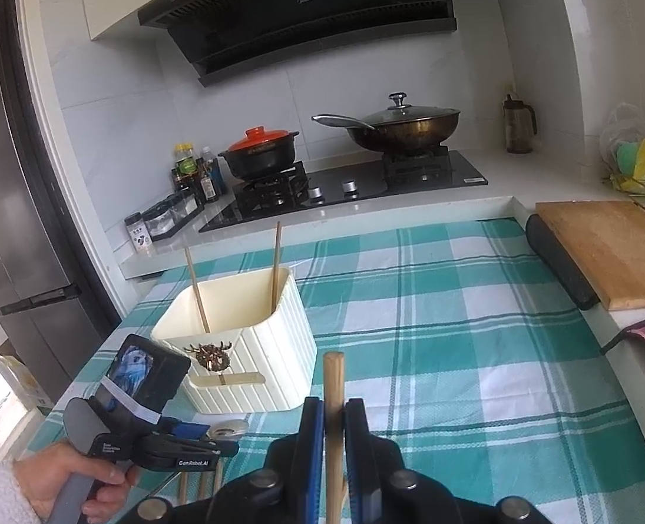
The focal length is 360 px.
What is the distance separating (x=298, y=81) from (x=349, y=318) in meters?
0.996

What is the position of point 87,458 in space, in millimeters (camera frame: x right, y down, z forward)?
(-184, 143, 205)

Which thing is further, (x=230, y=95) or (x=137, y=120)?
(x=230, y=95)

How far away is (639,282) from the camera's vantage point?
30.6 cm

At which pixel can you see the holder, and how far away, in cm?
(250, 370), 36.8 cm

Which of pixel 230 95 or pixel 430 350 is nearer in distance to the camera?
pixel 430 350

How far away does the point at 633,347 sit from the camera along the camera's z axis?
25.1cm

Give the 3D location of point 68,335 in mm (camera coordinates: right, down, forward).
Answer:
(-942, 234, 1076)

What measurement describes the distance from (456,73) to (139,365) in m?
1.254

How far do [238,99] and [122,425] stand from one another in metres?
1.273

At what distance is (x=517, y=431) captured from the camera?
0.287 metres

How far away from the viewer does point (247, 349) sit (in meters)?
0.356

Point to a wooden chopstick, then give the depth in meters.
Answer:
(333, 434), 0.114 meters

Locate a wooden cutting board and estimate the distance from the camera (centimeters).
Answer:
(627, 252), 36.3 centimeters

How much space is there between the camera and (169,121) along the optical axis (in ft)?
4.151

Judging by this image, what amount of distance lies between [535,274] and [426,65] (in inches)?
35.68

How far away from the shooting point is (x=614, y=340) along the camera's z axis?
0.274 metres

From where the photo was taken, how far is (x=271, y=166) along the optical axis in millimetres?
1025

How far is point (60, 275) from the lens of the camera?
0.944 m

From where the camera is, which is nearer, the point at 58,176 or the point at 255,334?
the point at 255,334
